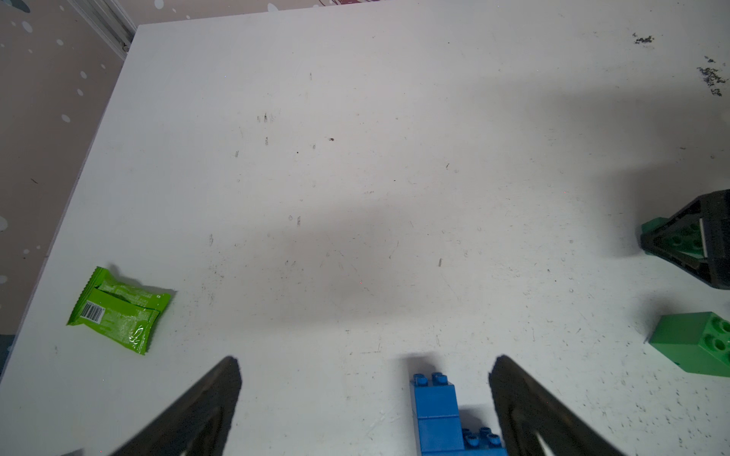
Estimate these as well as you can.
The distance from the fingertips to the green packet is 28 cm.
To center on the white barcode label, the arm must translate left.
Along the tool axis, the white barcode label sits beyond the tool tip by 12 cm.
